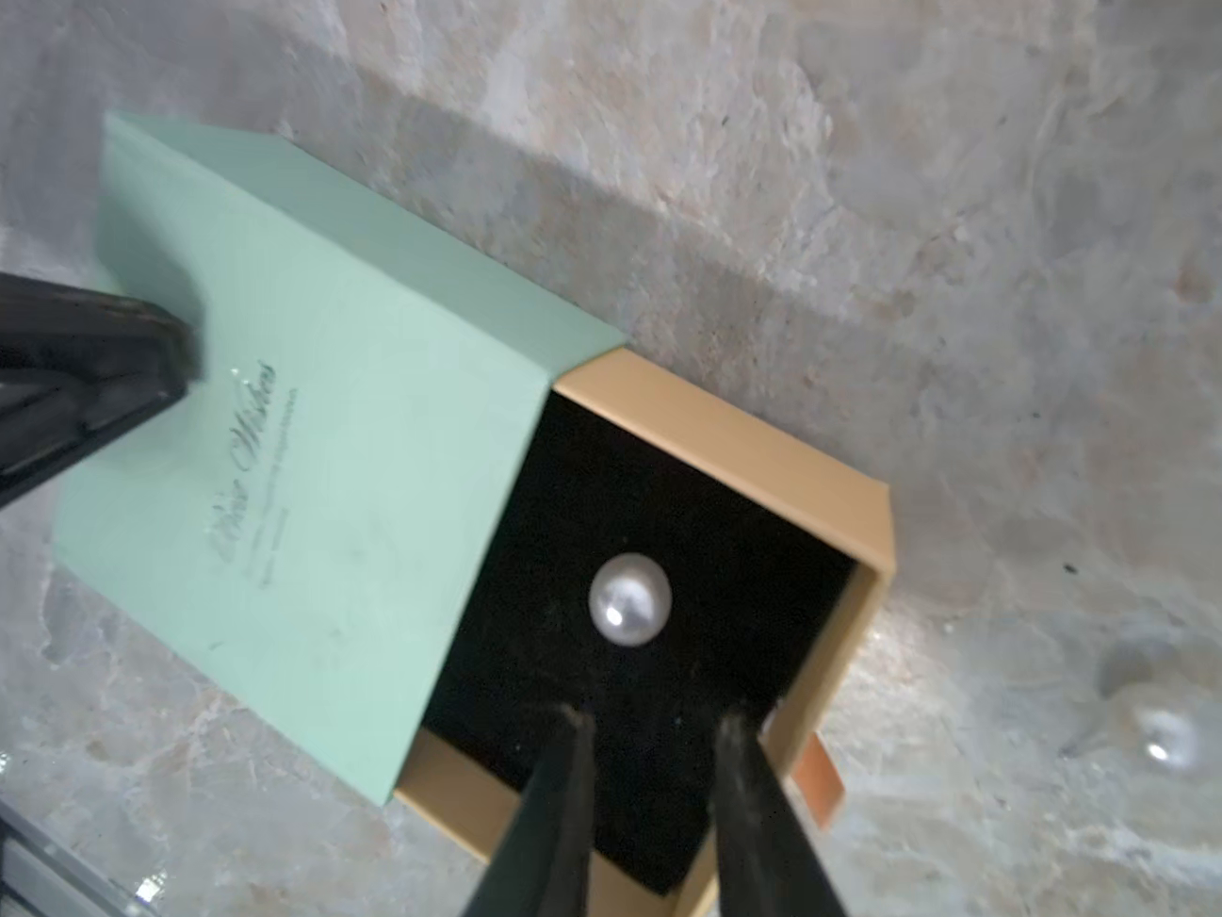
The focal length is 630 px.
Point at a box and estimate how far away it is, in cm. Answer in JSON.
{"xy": [357, 527], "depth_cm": 11.2}
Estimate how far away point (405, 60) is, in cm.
13.0
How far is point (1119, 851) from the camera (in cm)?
11.8
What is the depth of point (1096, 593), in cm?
11.1
